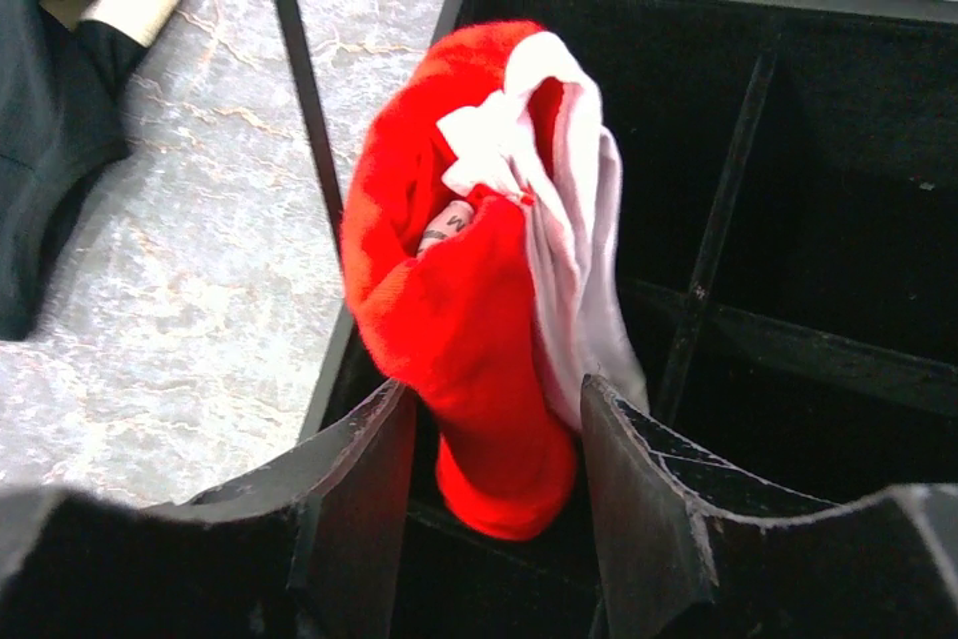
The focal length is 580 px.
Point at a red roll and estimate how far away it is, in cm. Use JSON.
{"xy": [475, 293], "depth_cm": 11.5}
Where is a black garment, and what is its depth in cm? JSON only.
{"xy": [9, 160], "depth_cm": 25.8}
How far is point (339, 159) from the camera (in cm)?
25.5
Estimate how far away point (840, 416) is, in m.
0.19
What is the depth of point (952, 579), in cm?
3.1
